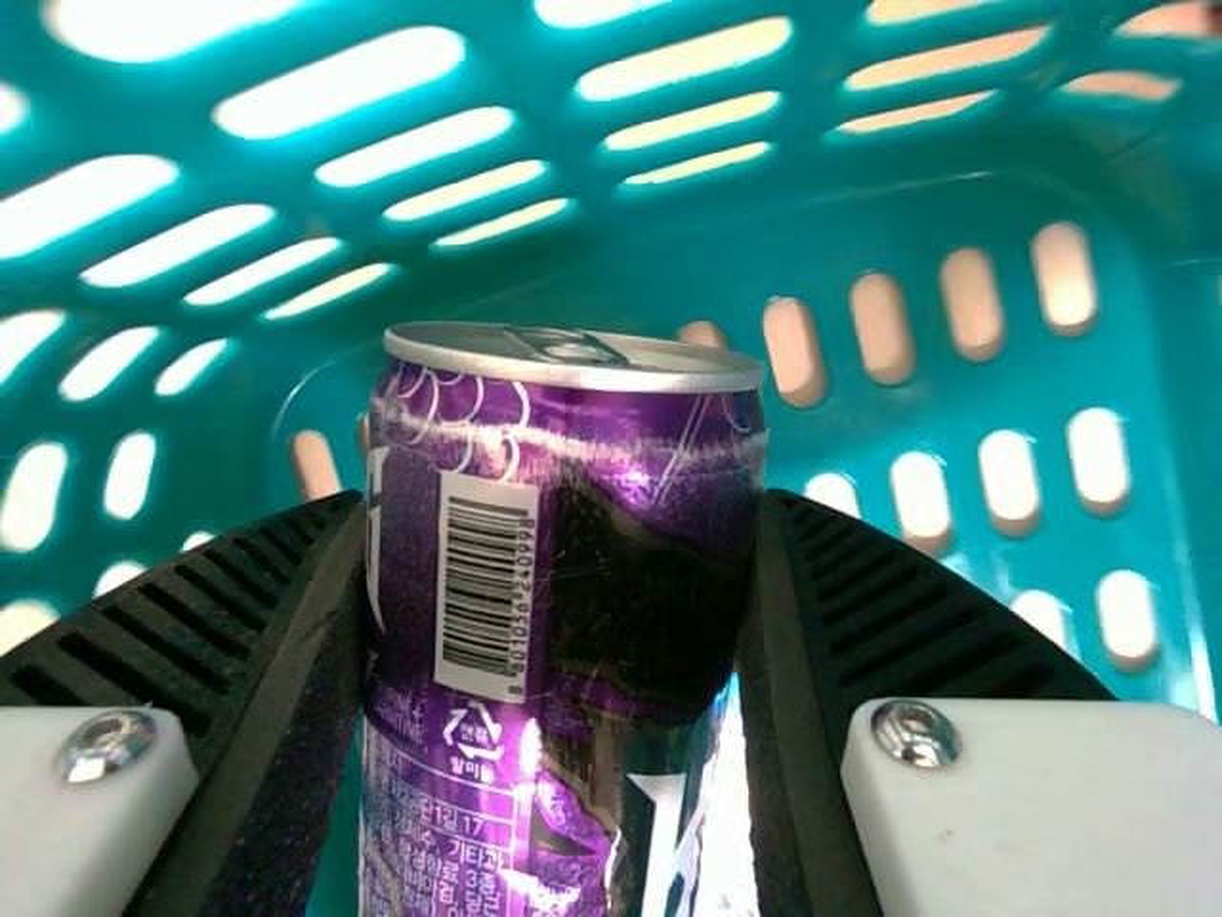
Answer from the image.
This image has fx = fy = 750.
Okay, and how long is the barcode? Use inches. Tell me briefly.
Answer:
Somewhere around 1.1 inches.
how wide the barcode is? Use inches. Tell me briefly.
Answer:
That'd be about 0.5 inches.
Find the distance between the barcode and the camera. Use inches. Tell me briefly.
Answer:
I'd estimate 3.5 inches.
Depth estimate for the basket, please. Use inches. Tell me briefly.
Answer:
Around 5.7 inches.
